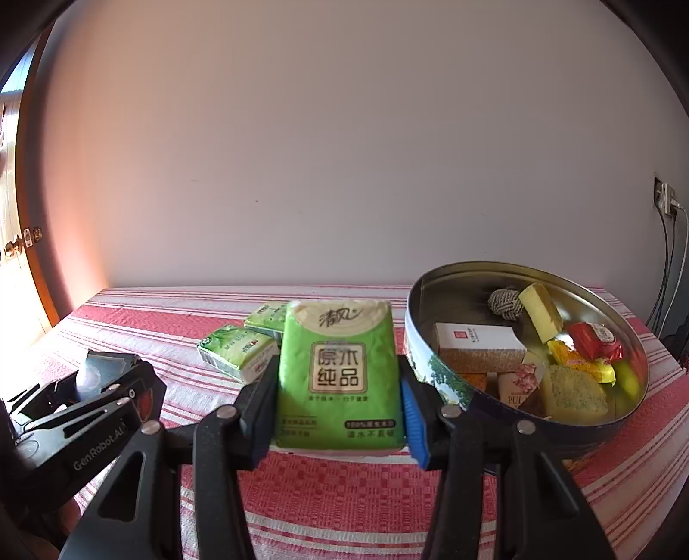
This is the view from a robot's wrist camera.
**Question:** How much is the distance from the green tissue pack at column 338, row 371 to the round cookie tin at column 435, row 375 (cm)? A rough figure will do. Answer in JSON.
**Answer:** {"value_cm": 8}

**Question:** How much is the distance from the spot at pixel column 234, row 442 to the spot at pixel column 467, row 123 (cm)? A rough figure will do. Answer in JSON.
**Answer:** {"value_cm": 41}

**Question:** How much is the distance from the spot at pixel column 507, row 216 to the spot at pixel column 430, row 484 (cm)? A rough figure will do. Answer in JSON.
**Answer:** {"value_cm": 37}

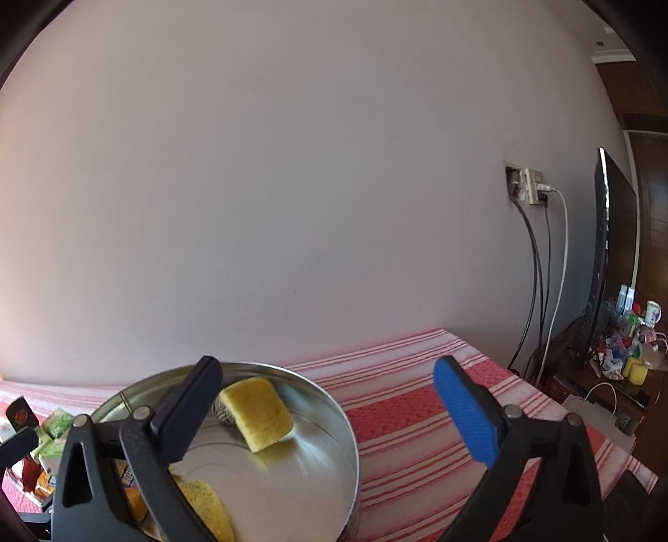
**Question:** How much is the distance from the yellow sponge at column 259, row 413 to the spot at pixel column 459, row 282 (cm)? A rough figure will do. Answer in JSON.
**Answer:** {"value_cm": 38}

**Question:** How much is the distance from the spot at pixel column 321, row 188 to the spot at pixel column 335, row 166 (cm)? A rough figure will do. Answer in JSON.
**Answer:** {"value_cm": 4}

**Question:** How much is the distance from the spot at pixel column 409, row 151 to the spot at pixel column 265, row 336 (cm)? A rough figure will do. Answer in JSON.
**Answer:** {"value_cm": 34}

